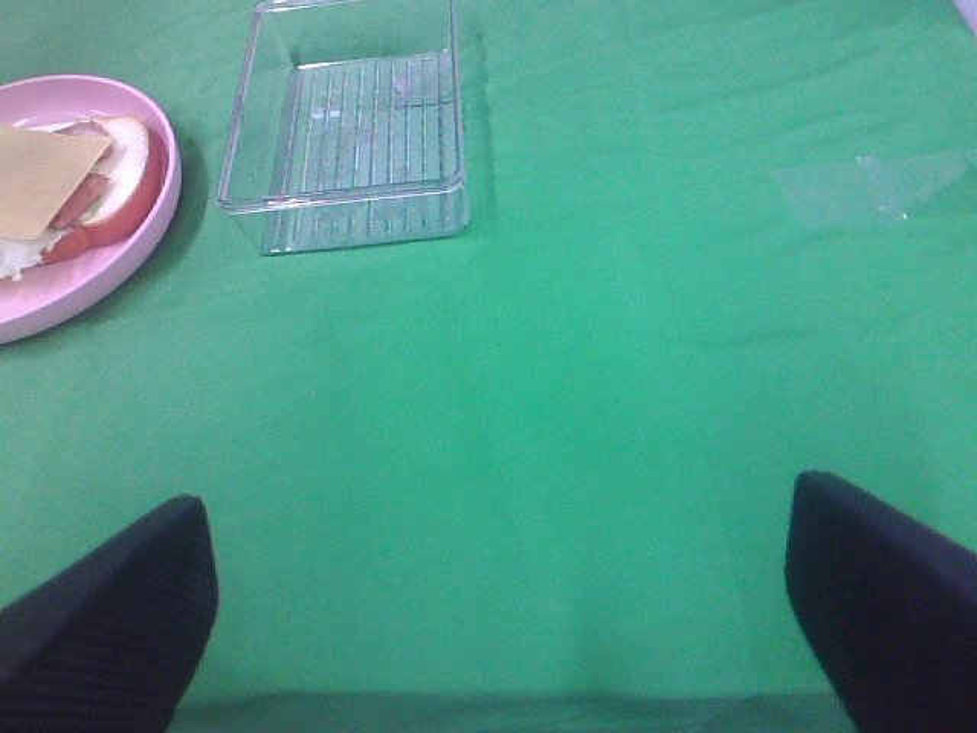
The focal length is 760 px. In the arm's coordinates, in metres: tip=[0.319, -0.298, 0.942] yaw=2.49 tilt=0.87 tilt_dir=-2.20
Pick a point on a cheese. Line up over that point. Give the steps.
Cheese: at (41, 164)
Going straight down, the gripper lands at: (493, 673)
Error right in the image ≈ -0.259 m
Error up in the image ≈ 0.278 m
Image right, in the arm's axes = (cos(yaw), sin(yaw)) = (cos(2.49), sin(2.49)) = (-0.795, 0.606)
Image up, in the arm's axes = (-sin(yaw), cos(yaw)) = (-0.606, -0.795)
Move = error right × image right + error up × image up = -0.259 × (-0.795, 0.606) + 0.278 × (-0.606, -0.795) = (0.037, -0.378) m
Goal = tip + move = (0.319, -0.298) + (0.037, -0.378) = (0.356, -0.676) m
Length of the move = √(0.037² + (-0.378)²) = 0.380 m
Already lined up (within 0.02 m)? 0.380 ≥ 0.02, so no
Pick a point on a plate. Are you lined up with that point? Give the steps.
Plate: at (52, 293)
Going straight down, the gripper lands at: (493, 673)
Error right in the image ≈ -0.241 m
Error up in the image ≈ 0.199 m
Image right, in the arm's axes = (cos(yaw), sin(yaw)) = (cos(2.49), sin(2.49)) = (-0.795, 0.606)
Image up, in the arm's axes = (-sin(yaw), cos(yaw)) = (-0.606, -0.795)
Move = error right × image right + error up × image up = -0.241 × (-0.795, 0.606) + 0.199 × (-0.606, -0.795) = (0.071, -0.304) m
Goal = tip + move = (0.319, -0.298) + (0.071, -0.304) = (0.390, -0.602) m
Length of the move = √(0.071² + (-0.304)²) = 0.312 m
Lined up (within 0.02 m)? 0.312 ≥ 0.02, so no
